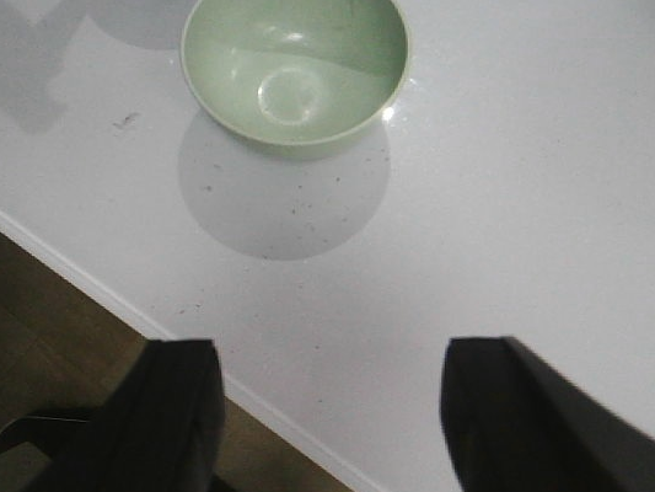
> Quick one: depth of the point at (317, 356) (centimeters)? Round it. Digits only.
35
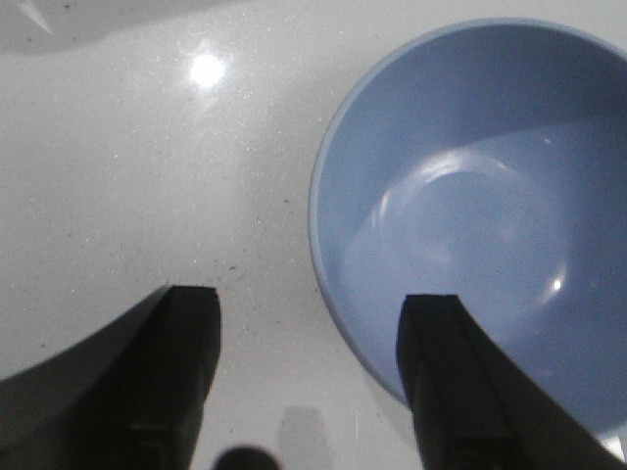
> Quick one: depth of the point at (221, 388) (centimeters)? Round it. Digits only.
20
